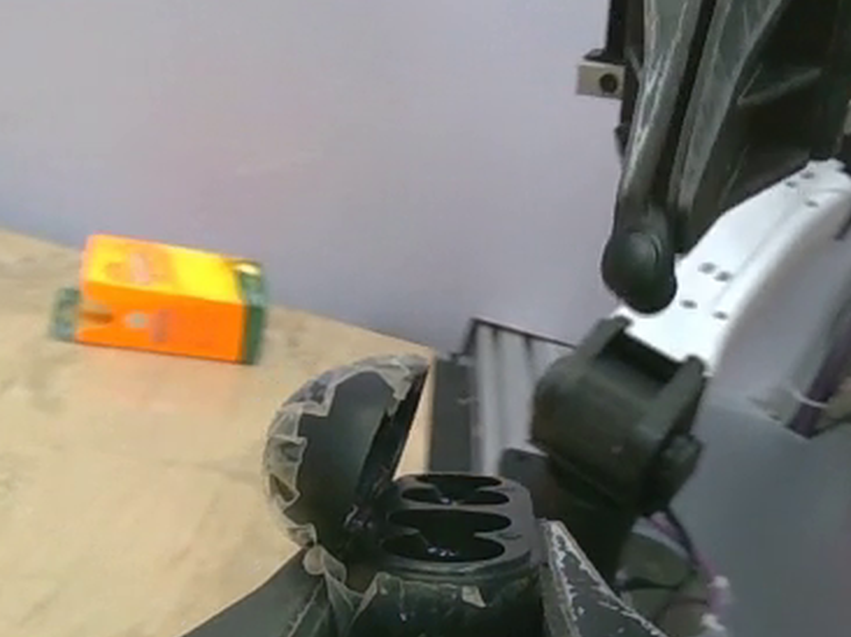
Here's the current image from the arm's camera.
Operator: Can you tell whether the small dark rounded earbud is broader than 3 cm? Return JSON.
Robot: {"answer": false}
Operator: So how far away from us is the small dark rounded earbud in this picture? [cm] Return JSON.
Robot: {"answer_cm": 18.5}
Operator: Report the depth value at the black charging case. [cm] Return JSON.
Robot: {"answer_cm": 10.8}
